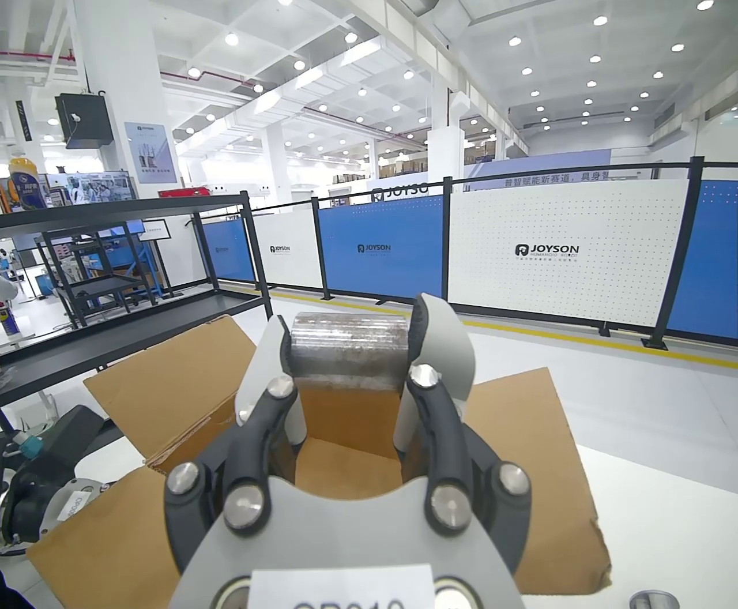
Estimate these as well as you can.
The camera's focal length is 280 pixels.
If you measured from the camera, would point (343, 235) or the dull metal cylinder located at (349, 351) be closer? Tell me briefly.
The dull metal cylinder located at (349, 351).
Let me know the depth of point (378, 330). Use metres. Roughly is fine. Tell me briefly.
The depth is 0.1 metres.
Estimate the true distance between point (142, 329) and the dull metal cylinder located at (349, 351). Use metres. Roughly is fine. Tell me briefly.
About 0.9 metres.
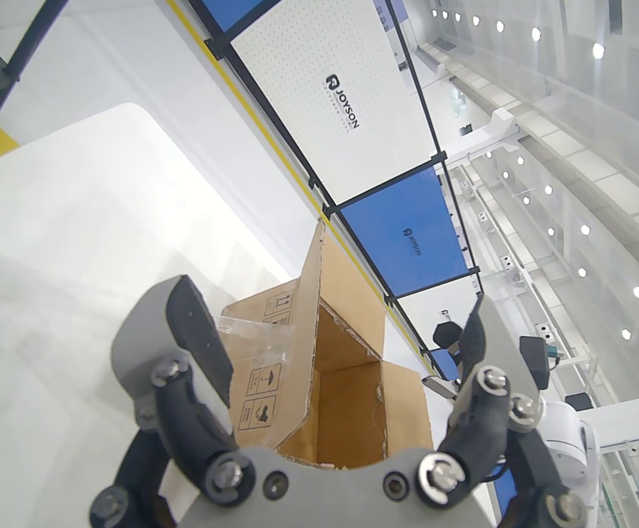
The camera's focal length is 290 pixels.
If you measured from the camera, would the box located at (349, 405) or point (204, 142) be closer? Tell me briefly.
The box located at (349, 405).
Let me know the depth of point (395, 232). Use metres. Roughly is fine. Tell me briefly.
The depth is 3.0 metres.
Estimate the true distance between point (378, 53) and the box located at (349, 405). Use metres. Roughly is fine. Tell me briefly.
About 2.3 metres.
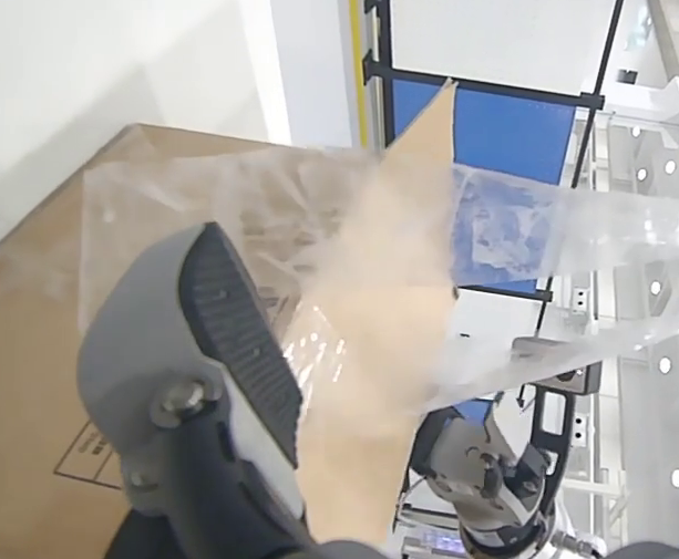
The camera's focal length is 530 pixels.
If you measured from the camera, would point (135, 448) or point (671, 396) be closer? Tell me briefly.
Point (135, 448).
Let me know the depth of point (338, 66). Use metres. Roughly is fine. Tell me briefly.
The depth is 2.3 metres.
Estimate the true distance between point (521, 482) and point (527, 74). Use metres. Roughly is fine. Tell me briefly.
About 2.4 metres.
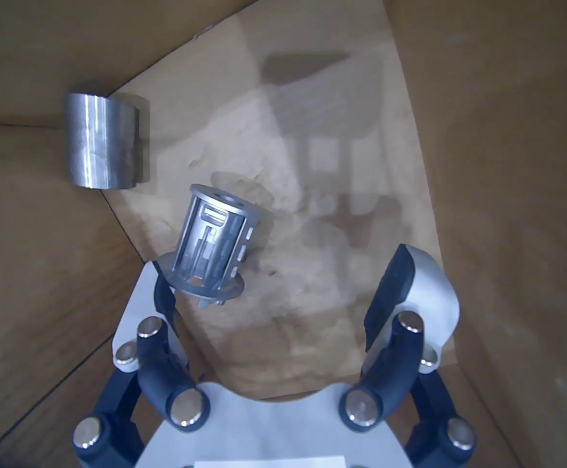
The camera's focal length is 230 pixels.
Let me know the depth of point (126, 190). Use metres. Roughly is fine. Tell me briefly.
The depth is 0.2 metres.
